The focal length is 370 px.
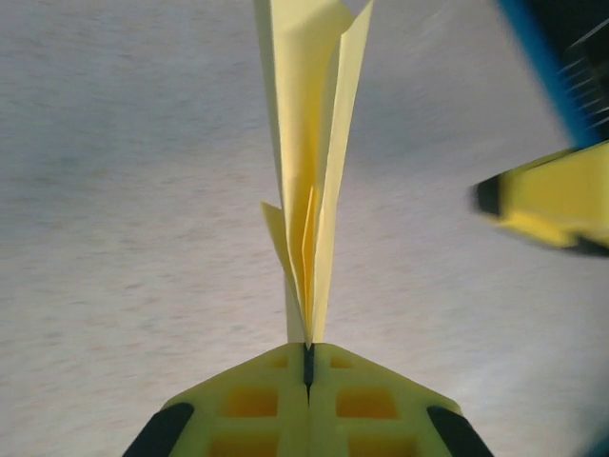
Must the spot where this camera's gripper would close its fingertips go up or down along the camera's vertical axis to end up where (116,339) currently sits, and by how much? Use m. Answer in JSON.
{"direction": "down", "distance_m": 0.052}

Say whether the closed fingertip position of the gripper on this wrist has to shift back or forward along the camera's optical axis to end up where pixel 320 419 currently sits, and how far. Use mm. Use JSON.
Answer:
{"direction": "back", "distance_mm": 35}

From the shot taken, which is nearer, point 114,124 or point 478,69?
point 114,124

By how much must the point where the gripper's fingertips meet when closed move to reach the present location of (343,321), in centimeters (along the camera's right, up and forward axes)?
(3.6, -5.5, 26.1)

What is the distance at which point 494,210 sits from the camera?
0.186 meters

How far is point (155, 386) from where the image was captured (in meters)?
0.284

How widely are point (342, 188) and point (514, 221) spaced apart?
23.1cm

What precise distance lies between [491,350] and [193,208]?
35.0 centimetres

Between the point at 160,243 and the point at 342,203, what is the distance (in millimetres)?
185

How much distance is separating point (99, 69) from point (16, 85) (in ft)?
0.221

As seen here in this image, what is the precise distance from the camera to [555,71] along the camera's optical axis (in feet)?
2.121

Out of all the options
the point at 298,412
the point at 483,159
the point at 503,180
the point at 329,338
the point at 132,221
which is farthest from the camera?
the point at 483,159

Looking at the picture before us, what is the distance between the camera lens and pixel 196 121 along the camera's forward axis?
1.191ft

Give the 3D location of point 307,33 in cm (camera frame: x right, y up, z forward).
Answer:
(0.1, 5.7, 10.8)

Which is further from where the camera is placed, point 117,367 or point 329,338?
point 329,338

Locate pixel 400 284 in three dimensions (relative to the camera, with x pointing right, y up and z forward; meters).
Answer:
(0.101, -0.059, 0.389)

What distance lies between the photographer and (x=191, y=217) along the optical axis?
333 millimetres

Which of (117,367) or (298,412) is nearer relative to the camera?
(298,412)

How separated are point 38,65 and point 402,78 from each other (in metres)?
0.404

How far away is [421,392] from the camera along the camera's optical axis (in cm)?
6.6

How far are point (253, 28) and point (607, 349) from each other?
59.2 centimetres

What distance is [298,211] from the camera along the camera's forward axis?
0.302 feet

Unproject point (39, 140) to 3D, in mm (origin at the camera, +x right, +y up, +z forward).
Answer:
(-222, 73, 307)

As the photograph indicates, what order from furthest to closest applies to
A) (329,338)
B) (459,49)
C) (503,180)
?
(459,49) → (329,338) → (503,180)

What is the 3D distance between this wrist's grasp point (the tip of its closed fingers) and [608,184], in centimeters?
14.4

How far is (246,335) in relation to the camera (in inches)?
12.56

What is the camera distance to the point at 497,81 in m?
0.562
